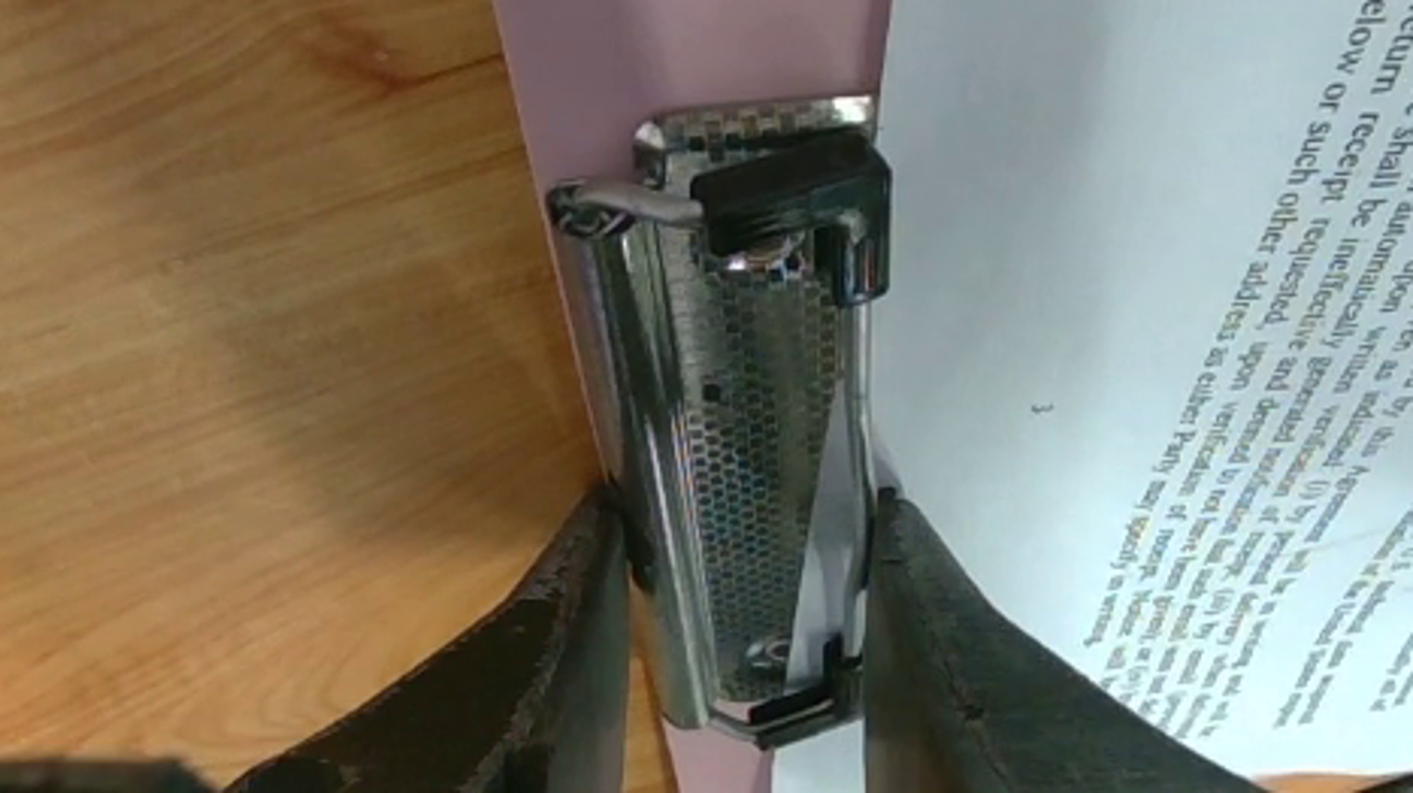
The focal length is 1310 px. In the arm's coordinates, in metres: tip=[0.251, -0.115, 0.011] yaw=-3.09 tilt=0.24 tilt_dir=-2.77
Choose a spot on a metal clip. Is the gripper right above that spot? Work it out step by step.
Metal clip: at (742, 413)
Where the gripper would land: (752, 517)
Gap right in the image ≈ -0.003 m
Gap up in the image ≈ 0.024 m
Image right, in the arm's axes = (cos(yaw), sin(yaw)) = (cos(-3.09), sin(-3.09)) = (-0.999, -0.052)
Image up, in the arm's axes = (-sin(yaw), cos(yaw)) = (0.052, -0.999)
Move = gap right × image right + gap up × image up = -0.003 × (-0.999, -0.052) + 0.024 × (0.052, -0.999) = (0.004, -0.024) m
Target = tip + move = (0.251, -0.115) + (0.004, -0.024) = (0.255, -0.139) m
Distance to move = √(0.004² + (-0.024)²) = 0.024 m
Lined up (within 0.02 m)? 0.024 ≥ 0.02, so no
